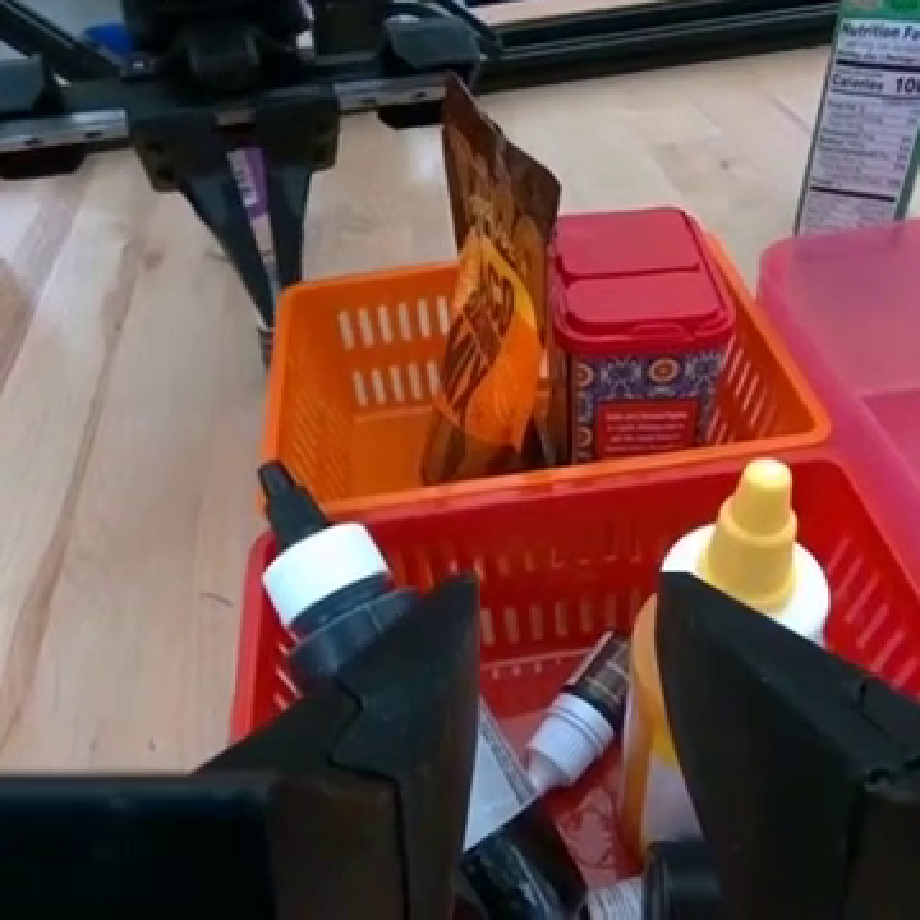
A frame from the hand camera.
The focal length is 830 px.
> Assuming identical actual sizes, which would cover more pixels: the red-lidded jar or the yellow-capped bottle seen at column 744, row 553?
The yellow-capped bottle
> Which side of the brown packet seen at column 489, row 438, left or right, should a spoon go if it must sit between the brown packet seen at column 489, row 438 and the yellow-capped bottle seen at column 744, row 553 in the picture?
Right
> Which fits the blank to make this true, farther from or closer to: 'the red-lidded jar is ___ the camera than the yellow-capped bottle seen at column 744, row 553'?
Farther from
> To keep the red-lidded jar in the shot while discarding one half, left or right, which half goes?
Left
> If the left half of the photo were blacked out, could you still see the red-lidded jar?
Yes
> Stitching this image onto the right end of a panorama, would the yellow-capped bottle seen at column 744, row 553 sit nearer the stitch line than the far edge?
No
